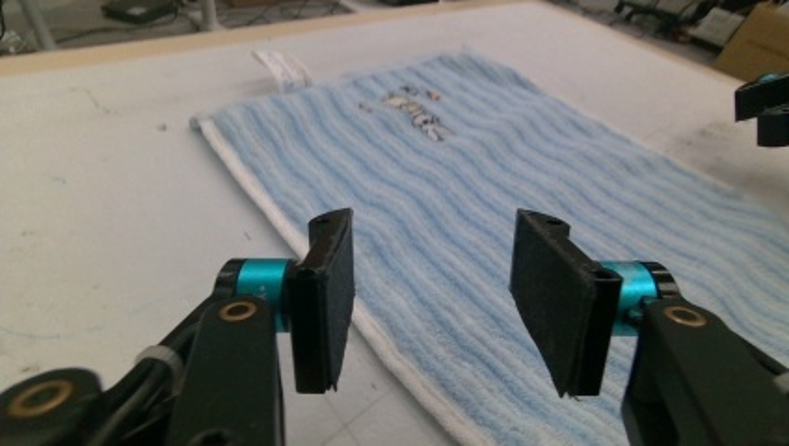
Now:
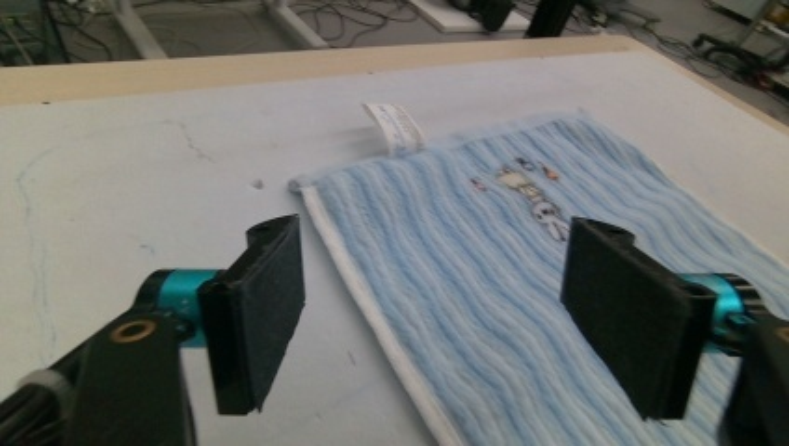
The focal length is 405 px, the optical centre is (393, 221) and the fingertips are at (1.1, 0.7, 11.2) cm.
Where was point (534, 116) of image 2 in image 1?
[422, 55]
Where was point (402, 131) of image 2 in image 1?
[289, 70]
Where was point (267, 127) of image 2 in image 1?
[169, 85]
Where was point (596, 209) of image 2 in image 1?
[473, 116]
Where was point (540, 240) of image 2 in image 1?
[419, 142]
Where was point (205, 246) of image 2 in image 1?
[114, 174]
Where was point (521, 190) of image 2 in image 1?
[404, 107]
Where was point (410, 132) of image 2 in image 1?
[297, 71]
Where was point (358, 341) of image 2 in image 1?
[249, 220]
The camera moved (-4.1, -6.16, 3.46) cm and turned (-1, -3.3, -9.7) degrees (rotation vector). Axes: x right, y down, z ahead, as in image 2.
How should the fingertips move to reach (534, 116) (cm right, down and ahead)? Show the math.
In image 1: (422, 55)
Lens distortion: small
Without the rotation = (422, 55) rotated by (1, 3.3, 9.7) degrees = (474, 55)
Disparity in y = 55 − 116 = -61 px
Pixels from centre = 55 − 221 = -166 px
Depth = (focal length × move down − pixels from centre × move ahead) ÷ disparity = (405 × (-6.16) − (-166) × 3.46) ÷ (-61) = (-2494.8 − (-574.36)) ÷ (-61) = -1920.44 ÷ (-61) = 31.5 cm
Right of the camera ≈ 11.1 cm
Down from the camera ≈ -8.3 cm
Offset = (right, down, depth) − fingertips = (11.1, -8.3, 31.5) − (1.1, 0.7, 11.2) = (10.0, -9.0, 20.3) cm
Is that point where the fingertips would close? no
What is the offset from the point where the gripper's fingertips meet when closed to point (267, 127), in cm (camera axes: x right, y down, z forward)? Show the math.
In image 1: (169, 85)
Lens distortion: small
Without the rotation = (169, 85) rotated by (1, 3.3, 9.7) degrees = (223, 48)
Disparity in y = 48 − 127 = -79 px
Pixels from centre = 48 − 221 = -173 px
Depth = (focal length × move down − pixels from centre × move ahead) ÷ disparity = (405 × (-6.16) − (-173) × 3.46) ÷ (-79) = (-2494.8 − (-598.58)) ÷ (-79) = -1896.22 ÷ (-79) = 24.0 cm
Right of the camera = (x − centre x) × depth ÷ focal length = (267 − 393) × 24.0 ÷ 405 = -7.5 cm
Down from the camera = (y − centre y) × depth ÷ focal length = (127 − 221) × 24.0 ÷ 405 = -5.6 cm
Offset = (right, down, depth) − fingertips = (-7.5, -5.6, 24.0) − (1.1, 0.7, 11.2) = (-8.6, -6.3, 12.8) cm
Is that point where the fingertips would close? no
